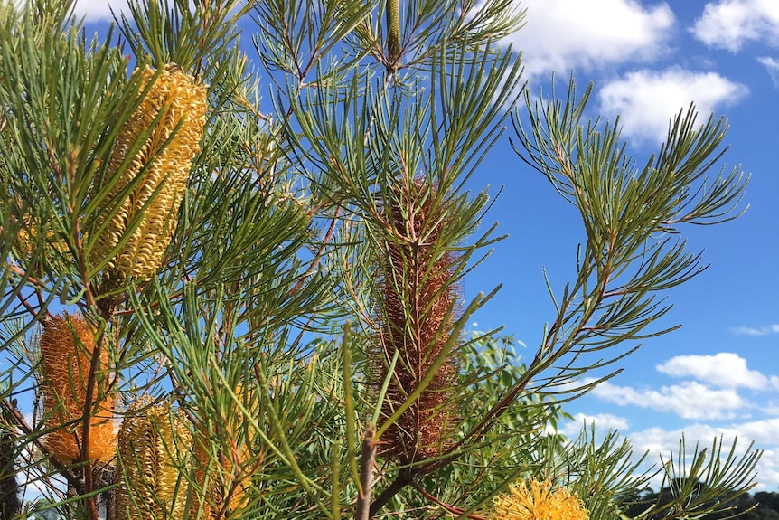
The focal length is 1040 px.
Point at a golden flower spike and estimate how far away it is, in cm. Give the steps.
Pixel: (155, 174)
Endpoints: (119, 279), (181, 70)
Size in pixels = √((181 - 119)² + (279 - 70)²) = 218 px
True size ≈ 14.1 cm
Depth = focal length × true size / size in pixels = 1040 × 14.1 / 218 = 67.3 cm
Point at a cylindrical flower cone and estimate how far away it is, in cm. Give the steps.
Pixel: (417, 326)
Endpoints: (417, 179), (417, 458)
Size in pixels = 458 - 179 = 279 px
True size ≈ 20.2 cm
Depth = focal length × true size / size in pixels = 1040 × 20.2 / 279 = 75.3 cm
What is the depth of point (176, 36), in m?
0.745
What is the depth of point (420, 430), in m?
0.748
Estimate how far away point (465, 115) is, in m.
0.692
